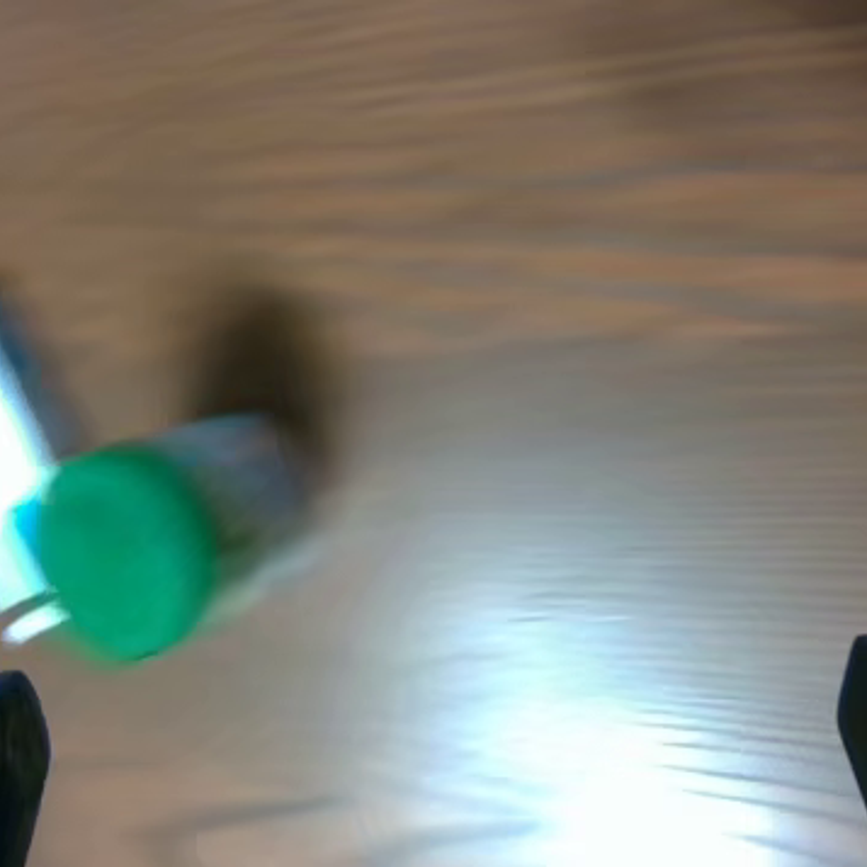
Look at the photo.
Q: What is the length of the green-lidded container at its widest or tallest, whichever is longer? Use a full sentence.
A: Taking its longest dimension, the green-lidded container measures about 3.5 in.
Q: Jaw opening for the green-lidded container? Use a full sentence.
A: For the green-lidded container, the width is 2.4 in.
